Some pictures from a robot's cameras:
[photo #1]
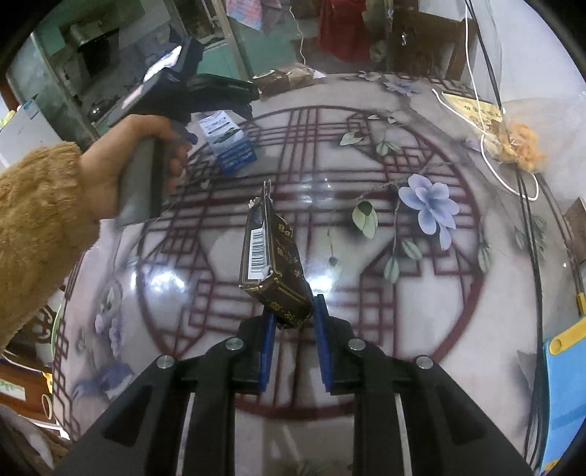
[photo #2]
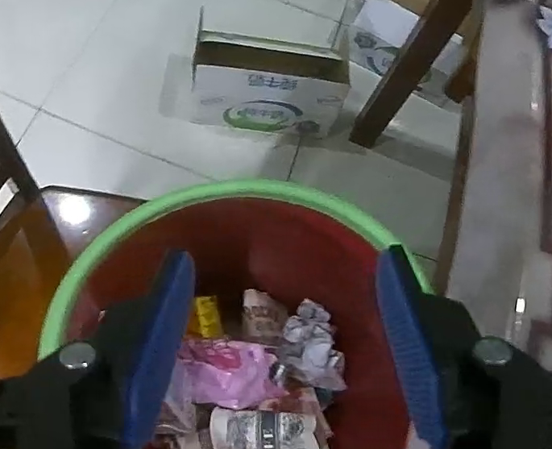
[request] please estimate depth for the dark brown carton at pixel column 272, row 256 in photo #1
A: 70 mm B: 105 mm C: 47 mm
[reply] B: 105 mm
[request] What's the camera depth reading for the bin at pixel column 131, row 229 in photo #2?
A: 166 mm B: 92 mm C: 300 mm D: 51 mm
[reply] C: 300 mm
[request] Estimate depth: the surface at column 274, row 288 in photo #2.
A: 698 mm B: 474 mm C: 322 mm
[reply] B: 474 mm
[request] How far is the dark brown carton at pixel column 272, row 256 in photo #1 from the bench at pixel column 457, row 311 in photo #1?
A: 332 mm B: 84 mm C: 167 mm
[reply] C: 167 mm
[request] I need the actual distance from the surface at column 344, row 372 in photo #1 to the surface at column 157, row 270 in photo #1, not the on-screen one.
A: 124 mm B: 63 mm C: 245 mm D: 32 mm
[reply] C: 245 mm
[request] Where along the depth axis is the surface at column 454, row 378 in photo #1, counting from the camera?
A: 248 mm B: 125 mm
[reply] B: 125 mm
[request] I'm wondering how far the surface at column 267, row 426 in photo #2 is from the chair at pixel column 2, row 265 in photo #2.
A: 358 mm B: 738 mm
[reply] A: 358 mm
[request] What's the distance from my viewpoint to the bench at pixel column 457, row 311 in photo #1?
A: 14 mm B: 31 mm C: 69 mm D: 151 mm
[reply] D: 151 mm
